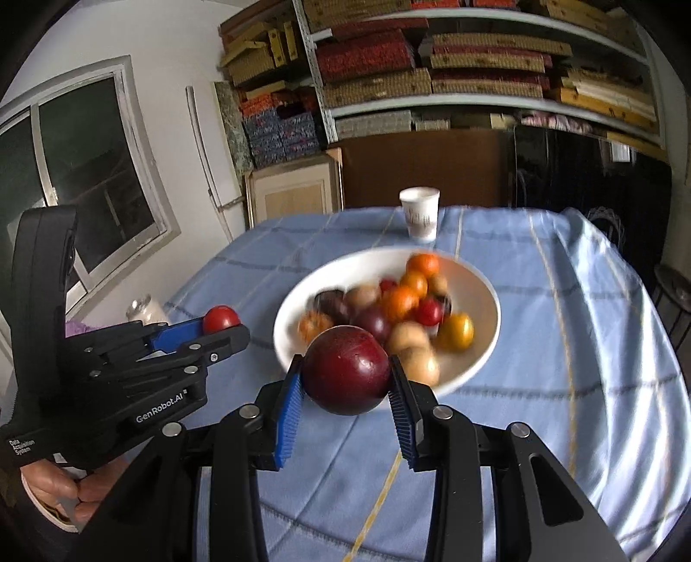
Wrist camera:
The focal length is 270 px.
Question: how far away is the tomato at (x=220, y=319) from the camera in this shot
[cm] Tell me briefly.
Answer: That's 16.7 centimetres.

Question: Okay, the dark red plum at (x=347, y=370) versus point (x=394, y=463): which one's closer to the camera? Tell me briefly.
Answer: Should be the dark red plum at (x=347, y=370).

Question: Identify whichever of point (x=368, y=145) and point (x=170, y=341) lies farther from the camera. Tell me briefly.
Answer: My answer is point (x=368, y=145).

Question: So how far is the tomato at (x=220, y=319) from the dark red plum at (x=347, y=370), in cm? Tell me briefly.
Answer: 10.9 centimetres or so.

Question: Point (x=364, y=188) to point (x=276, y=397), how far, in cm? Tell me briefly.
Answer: Close to 135.2 centimetres.

